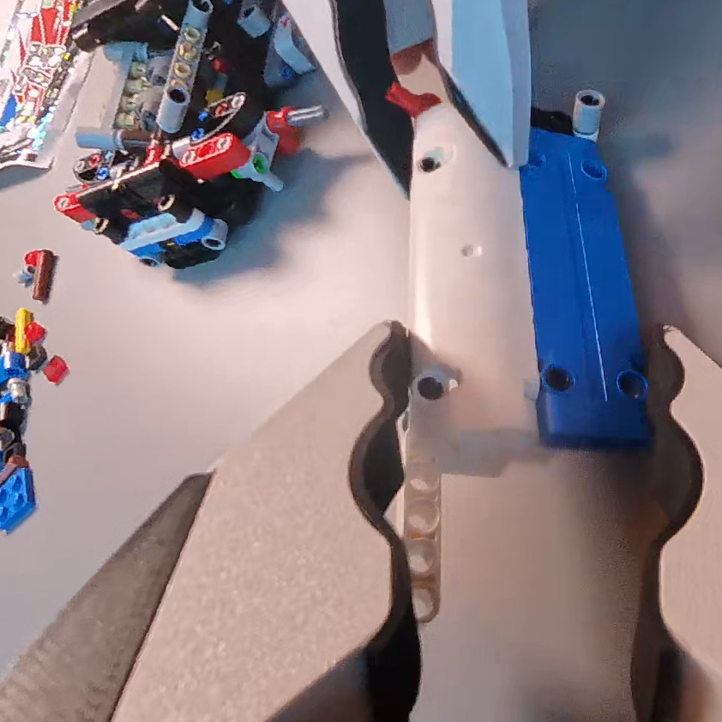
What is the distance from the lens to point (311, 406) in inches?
4.37

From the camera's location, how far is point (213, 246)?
262 mm

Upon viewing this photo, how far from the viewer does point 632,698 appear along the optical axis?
125mm

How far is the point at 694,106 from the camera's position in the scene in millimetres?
167

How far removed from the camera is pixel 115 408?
0.272m

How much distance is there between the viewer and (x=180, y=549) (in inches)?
3.46

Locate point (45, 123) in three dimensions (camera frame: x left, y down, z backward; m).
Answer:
(0.143, -0.113, -0.389)

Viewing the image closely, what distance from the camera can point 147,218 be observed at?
26.7cm

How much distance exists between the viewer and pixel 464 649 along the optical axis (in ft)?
0.499

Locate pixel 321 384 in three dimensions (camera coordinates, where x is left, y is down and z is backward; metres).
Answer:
(0.005, 0.004, -0.115)

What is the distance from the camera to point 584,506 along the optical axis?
0.146 m
